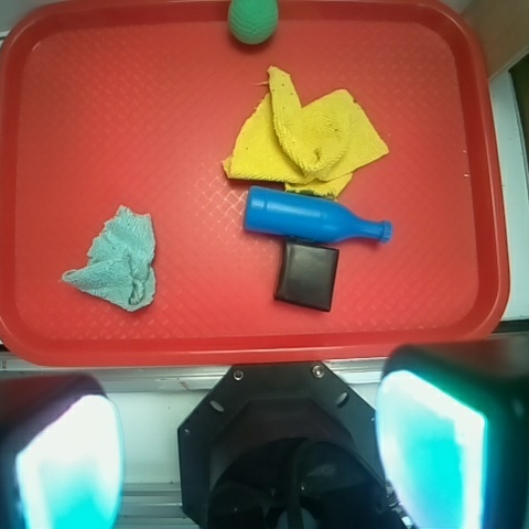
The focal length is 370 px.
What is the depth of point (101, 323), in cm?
28.1
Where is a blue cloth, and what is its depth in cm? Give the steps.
Location: (116, 260)
Edges: (102, 299), (139, 214)
Size in pixels = sqrt((139 - 102)**2 + (299 - 214)**2) = 93 px
Physical size ~ 6.8 cm
Depth = focal length * physical size / size in pixels = 370 * 6.8 / 93 = 27.1 cm
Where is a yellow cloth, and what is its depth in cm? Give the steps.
Location: (308, 139)
Edges: (245, 120), (372, 161)
Size in pixels = sqrt((372 - 245)**2 + (161 - 120)**2) = 133 px
Physical size ~ 10.7 cm
Depth = focal length * physical size / size in pixels = 370 * 10.7 / 133 = 29.8 cm
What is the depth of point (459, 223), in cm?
29.4
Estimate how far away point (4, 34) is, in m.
0.30
